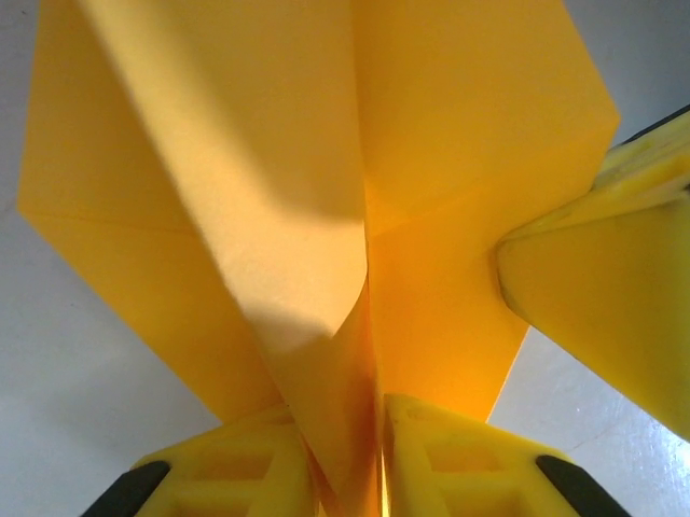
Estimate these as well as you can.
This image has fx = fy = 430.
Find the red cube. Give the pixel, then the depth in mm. I'd need a view that shows the red cube, and this one doesn't.
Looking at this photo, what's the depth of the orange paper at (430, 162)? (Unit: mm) 93 mm
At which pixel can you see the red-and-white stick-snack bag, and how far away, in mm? I can't find the red-and-white stick-snack bag in this picture.
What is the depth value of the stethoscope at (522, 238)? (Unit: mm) This image doesn't seem to have a stethoscope in it.
